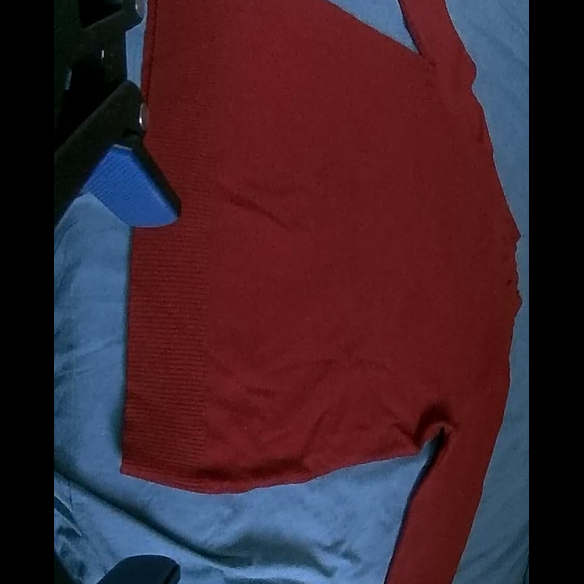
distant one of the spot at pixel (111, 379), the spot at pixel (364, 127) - The spot at pixel (364, 127).
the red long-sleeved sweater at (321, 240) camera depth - 0.422 m.
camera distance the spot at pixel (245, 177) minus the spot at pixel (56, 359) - 0.080 m.
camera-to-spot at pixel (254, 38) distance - 0.392 m.
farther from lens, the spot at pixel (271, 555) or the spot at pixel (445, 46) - The spot at pixel (445, 46).
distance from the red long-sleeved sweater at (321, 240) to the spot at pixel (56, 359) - 0.229 m.
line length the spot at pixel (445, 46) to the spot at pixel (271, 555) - 0.642 m.
